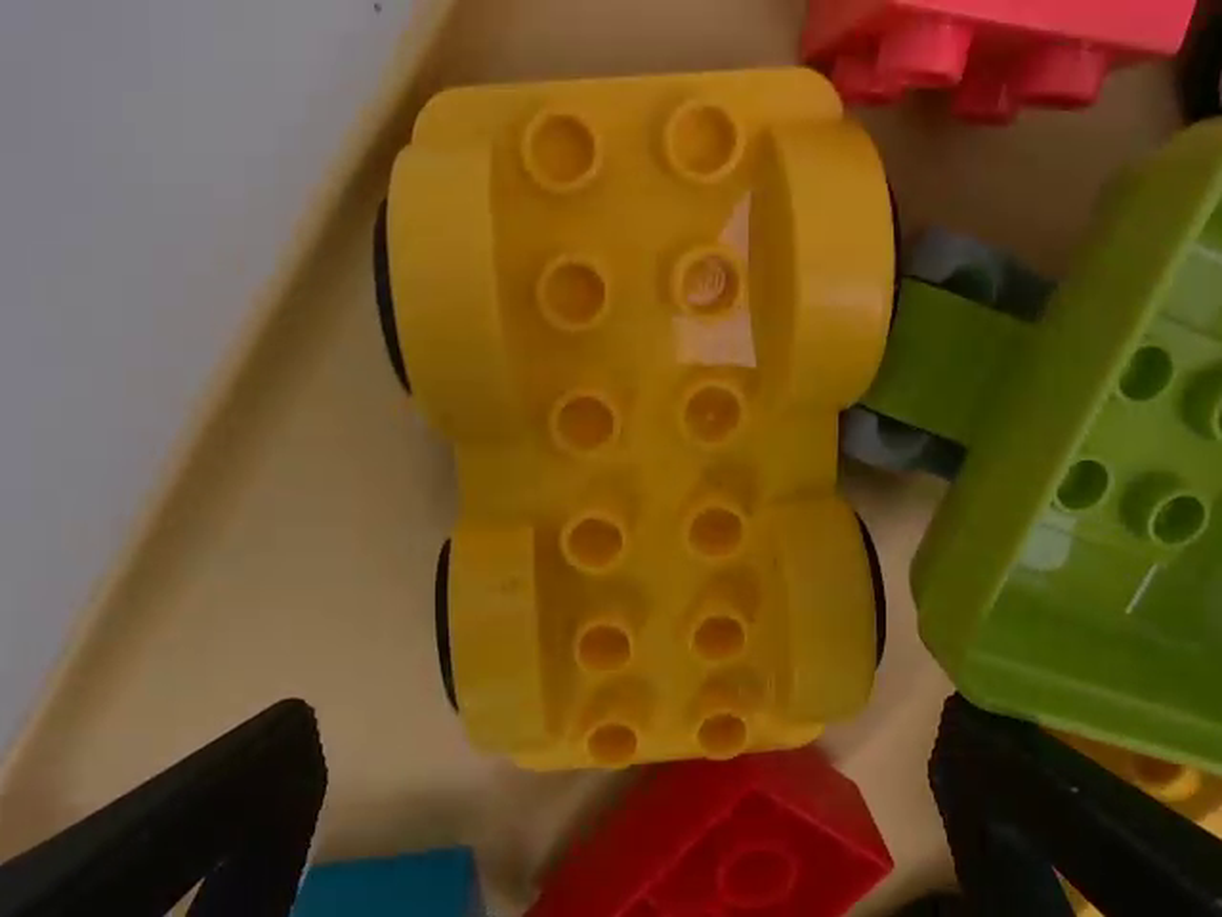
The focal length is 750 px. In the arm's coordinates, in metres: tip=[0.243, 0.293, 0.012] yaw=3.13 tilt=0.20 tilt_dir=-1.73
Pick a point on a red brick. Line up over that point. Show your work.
Red brick: at (737, 851)
Going straight down, the gripper lands at: (629, 708)
Gap right in the image ≈ 0.018 m
Gap up in the image ≈ -0.036 m
Image right, in the arm's axes = (cos(yaw), sin(yaw)) = (cos(3.13), sin(3.13)) = (-1.000, 0.012)
Image up, in the arm's axes = (-sin(yaw), cos(yaw)) = (-0.012, -1.000)
Move = gap right × image right + gap up × image up = 0.018 × (-1.000, 0.012) + (-0.036) × (-0.012, -1.000) = (-0.018, 0.036) m
New position = tip + move = (0.243, 0.293) + (-0.018, 0.036) = (0.225, 0.329) m
Length of the move = √((-0.018)² + 0.036²) = 0.040 m
Lined up to begin with (within 0.02 m)? 0.040 ≥ 0.02, so no
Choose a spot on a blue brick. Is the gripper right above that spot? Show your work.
Blue brick: at (394, 887)
Going straight down, the gripper lands at: (629, 708)
Gap right in the image ≈ -0.043 m
Gap up in the image ≈ -0.055 m
Image right, in the arm's axes = (cos(yaw), sin(yaw)) = (cos(3.13), sin(3.13)) = (-1.000, 0.012)
Image up, in the arm's axes = (-sin(yaw), cos(yaw)) = (-0.012, -1.000)
Move = gap right × image right + gap up × image up = -0.043 × (-1.000, 0.012) + (-0.055) × (-0.012, -1.000) = (0.044, 0.054) m
New position = tip + move = (0.243, 0.293) + (0.044, 0.054) = (0.287, 0.347) m
Length of the move = √(0.044² + 0.054²) = 0.070 m
Lined up (within 0.02 m)? 0.070 ≥ 0.02, so no
